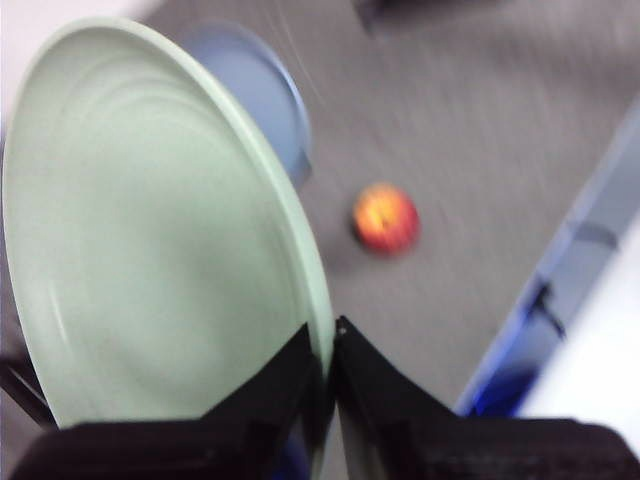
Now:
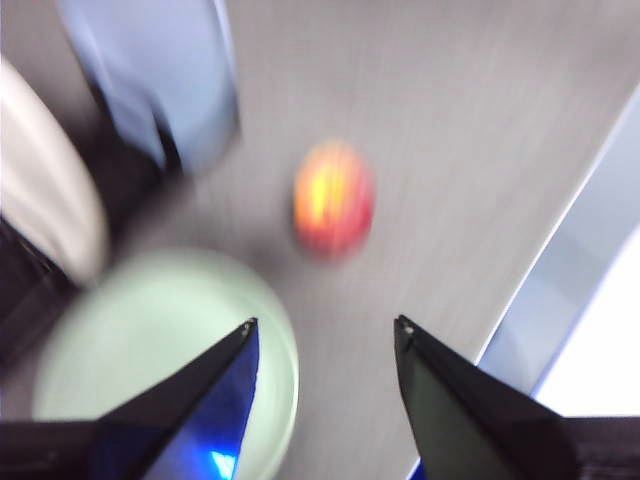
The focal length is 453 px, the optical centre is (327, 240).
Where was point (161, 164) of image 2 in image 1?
hidden
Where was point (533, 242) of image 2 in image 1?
[557, 233]
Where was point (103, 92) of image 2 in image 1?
hidden
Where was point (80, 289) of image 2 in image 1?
hidden
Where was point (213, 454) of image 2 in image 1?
on the gripper
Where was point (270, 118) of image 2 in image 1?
[330, 151]
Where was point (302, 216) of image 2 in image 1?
[364, 230]
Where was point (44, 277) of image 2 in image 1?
hidden
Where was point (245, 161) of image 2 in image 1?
[313, 188]
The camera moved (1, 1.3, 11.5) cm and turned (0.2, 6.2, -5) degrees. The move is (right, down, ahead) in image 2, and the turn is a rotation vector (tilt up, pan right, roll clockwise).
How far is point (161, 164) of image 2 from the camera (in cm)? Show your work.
Same point in image 1: hidden, so can't triangulate
Depth by eye ≈ 43.5 cm
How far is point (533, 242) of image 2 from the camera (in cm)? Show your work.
Same point in image 1: (557, 233)
Lens distortion: small
With the camera's turn undone = (557, 233) rotated by (-0.2, -6.2, 5) degrees = (498, 252)
Disparity in x = 498 - 533 = -35 px
Pixels from centre = 498 - 327 = 171 px
Depth = (focal length * move right - pixels from centre * move ahead) / disparity = (453 * 1 - 171 * 11.5) / (-35) = (453 - 1966.5) / (-35) = -1513.5 / (-35) = 43.2 cm
